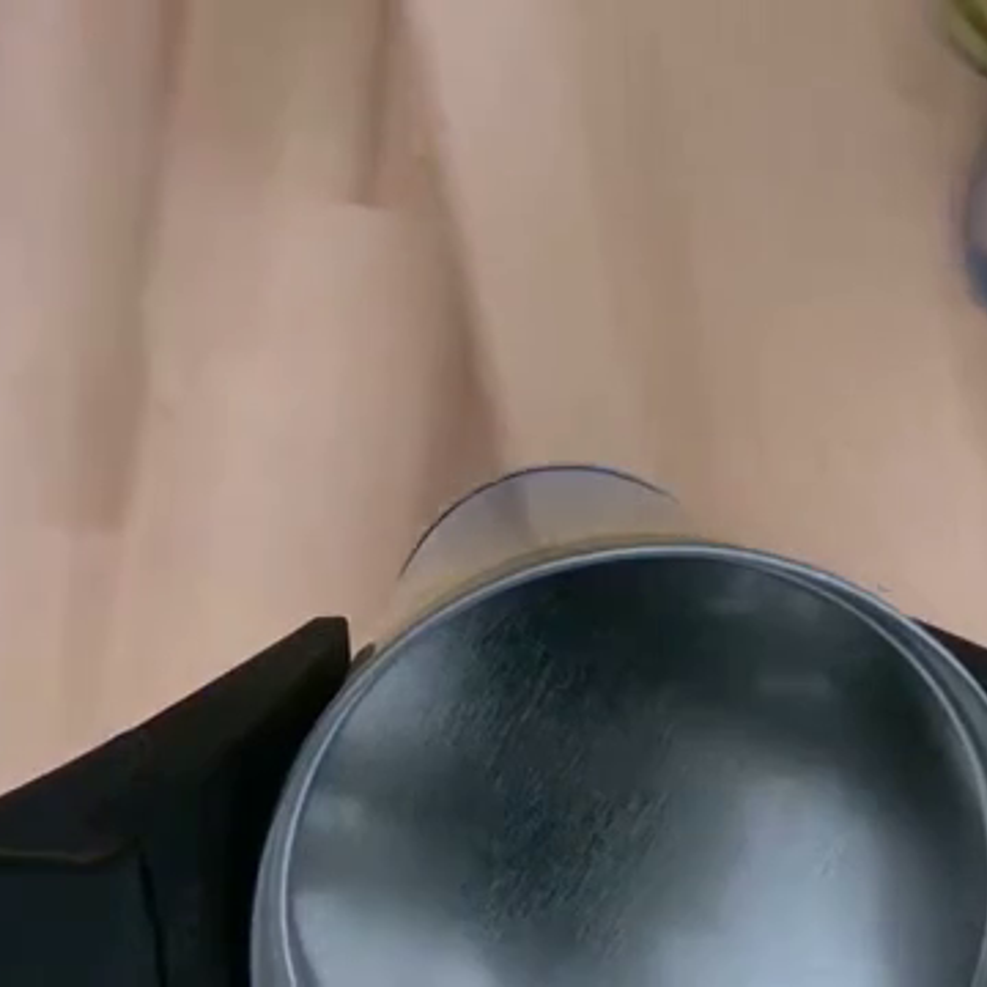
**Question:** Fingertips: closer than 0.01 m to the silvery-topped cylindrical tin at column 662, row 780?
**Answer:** no

